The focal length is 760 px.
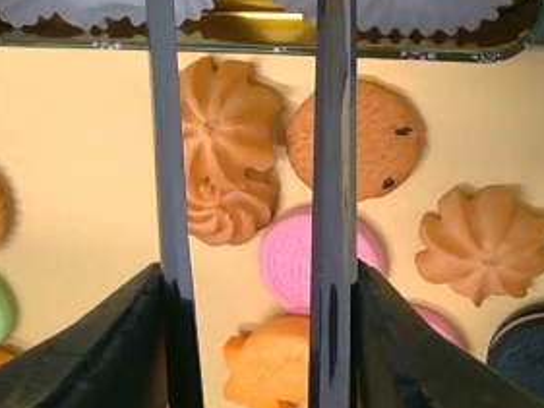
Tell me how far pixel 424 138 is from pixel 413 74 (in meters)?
0.021

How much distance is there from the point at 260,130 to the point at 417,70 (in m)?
0.052

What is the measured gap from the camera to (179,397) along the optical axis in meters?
0.129

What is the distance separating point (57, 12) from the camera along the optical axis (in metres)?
0.229

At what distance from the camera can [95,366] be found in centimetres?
9.5

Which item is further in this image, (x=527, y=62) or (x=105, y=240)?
(x=105, y=240)

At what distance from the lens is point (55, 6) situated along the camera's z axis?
230 millimetres

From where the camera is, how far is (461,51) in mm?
180

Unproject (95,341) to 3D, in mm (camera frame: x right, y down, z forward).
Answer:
(-24, 18, 103)

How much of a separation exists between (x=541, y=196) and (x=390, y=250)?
0.176 feet

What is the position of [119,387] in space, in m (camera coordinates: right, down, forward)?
(-0.021, 0.025, 0.104)

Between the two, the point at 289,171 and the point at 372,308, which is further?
the point at 289,171

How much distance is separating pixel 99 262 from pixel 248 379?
7.4cm

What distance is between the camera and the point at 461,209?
242 mm

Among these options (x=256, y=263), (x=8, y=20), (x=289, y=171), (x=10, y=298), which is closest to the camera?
(x=8, y=20)

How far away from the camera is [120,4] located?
23.3 cm

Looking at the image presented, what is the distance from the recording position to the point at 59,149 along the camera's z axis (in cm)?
28.2

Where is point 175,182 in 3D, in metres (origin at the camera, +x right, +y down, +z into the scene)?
(-0.017, -0.004, 0.131)

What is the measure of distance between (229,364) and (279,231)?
0.201ft

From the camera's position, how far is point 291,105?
247 mm

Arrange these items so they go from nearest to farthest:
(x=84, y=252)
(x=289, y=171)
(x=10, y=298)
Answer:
(x=289, y=171)
(x=84, y=252)
(x=10, y=298)

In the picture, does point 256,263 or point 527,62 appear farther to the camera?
point 256,263

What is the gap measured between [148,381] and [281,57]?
0.140 meters
